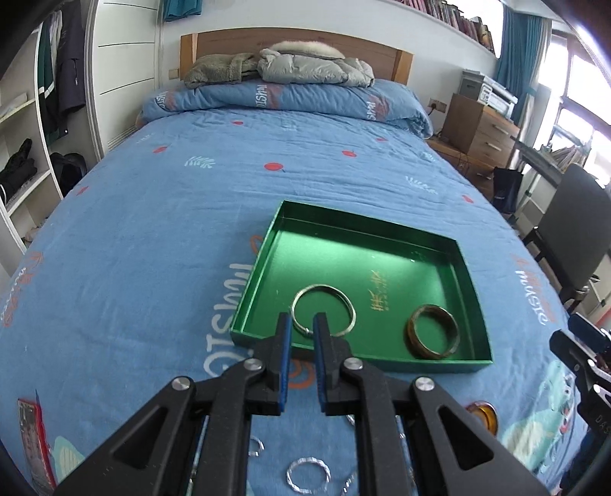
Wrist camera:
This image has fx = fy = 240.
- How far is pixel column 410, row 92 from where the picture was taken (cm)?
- 108 cm
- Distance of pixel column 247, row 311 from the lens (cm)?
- 24 cm
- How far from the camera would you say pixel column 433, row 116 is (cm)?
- 142 cm
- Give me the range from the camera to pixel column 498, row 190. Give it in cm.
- 122 cm
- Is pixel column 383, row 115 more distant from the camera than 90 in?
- no
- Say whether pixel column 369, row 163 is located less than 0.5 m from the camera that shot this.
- no
